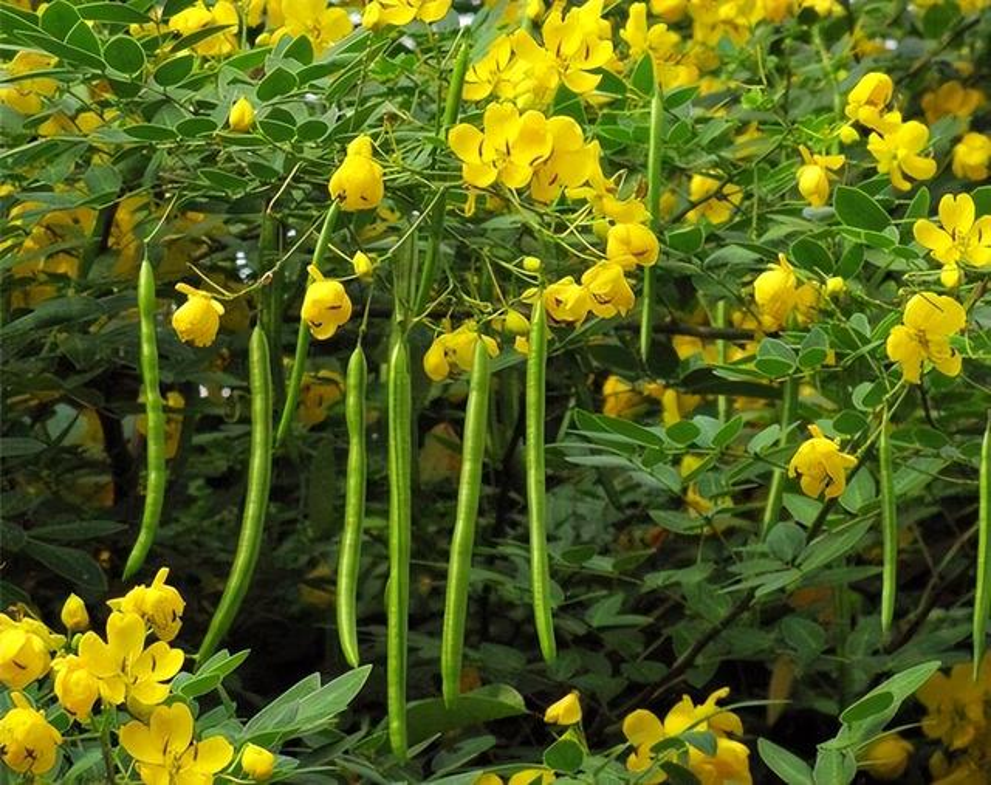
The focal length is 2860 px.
estimated width of the yellow flower @ (129, 663): 3 cm
the yellow flower @ (129, 663)/the green leaf @ (463, 711) closer to camera: The yellow flower
more distant: the yellow flower cluster @ (889, 132) or the hanging pod @ (465, 521): The yellow flower cluster
the long slender pod @ (398, 541) max extent: 14 cm
the long slender pod @ (398, 541) depth value: 92 cm
larger item between the hanging pod @ (465, 521) and the yellow flower cluster @ (889, 132): The hanging pod
